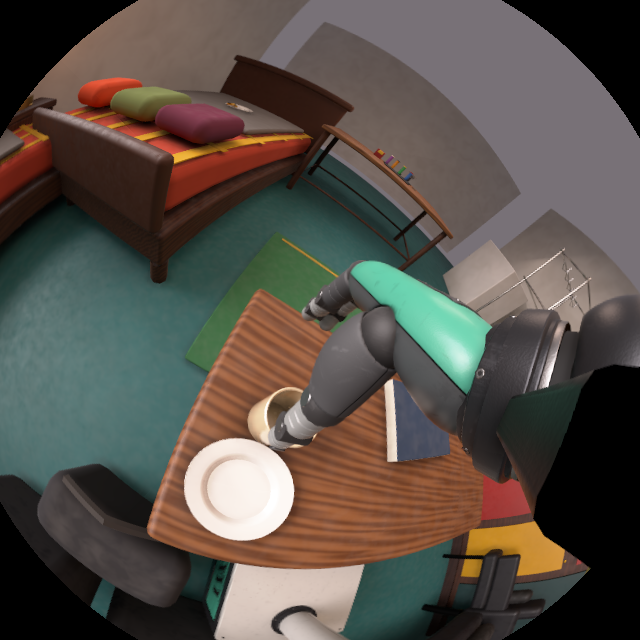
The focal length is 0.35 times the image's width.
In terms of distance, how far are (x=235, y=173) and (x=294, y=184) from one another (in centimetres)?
115.0

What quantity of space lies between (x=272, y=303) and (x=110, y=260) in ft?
3.189

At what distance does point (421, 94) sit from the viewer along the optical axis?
113.69 inches

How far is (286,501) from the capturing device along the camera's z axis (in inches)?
11.02

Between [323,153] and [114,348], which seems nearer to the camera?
[114,348]

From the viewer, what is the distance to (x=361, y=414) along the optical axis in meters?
0.483

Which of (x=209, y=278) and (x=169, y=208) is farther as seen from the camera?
(x=209, y=278)

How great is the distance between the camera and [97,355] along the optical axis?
1.778 ft

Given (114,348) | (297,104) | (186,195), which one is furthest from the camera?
(297,104)

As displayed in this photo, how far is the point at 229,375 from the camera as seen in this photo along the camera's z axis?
1.187 ft

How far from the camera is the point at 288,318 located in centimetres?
50.2

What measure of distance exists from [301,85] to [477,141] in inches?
196.58

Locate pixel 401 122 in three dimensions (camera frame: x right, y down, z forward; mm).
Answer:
(1989, -4820, 3624)

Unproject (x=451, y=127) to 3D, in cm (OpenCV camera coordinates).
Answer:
(324.9, -475.6, 329.4)

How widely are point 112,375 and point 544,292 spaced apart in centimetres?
519.8

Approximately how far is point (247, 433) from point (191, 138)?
3.378ft

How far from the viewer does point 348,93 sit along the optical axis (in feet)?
10.895

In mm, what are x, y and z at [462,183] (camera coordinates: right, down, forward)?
(3827, -3665, 4293)

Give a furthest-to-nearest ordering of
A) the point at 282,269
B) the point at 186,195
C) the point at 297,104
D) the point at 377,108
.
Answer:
the point at 377,108 → the point at 297,104 → the point at 282,269 → the point at 186,195

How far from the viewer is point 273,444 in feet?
0.509

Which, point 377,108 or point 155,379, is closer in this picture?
point 155,379

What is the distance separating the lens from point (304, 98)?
1577 millimetres

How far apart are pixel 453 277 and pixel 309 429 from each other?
4.335 m
